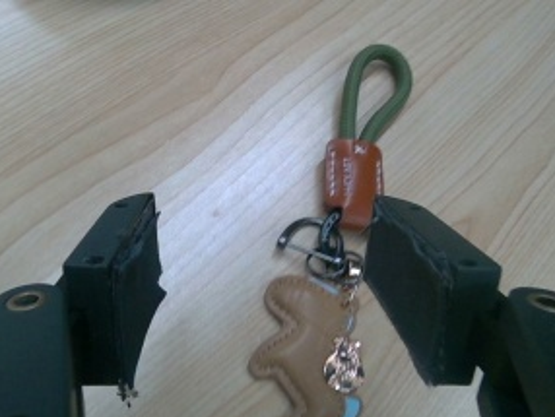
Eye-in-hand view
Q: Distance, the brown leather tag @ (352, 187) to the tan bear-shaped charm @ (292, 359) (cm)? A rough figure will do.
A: 7
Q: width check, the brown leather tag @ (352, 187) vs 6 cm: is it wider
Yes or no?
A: no
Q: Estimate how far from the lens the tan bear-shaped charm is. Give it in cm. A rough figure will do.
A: 15
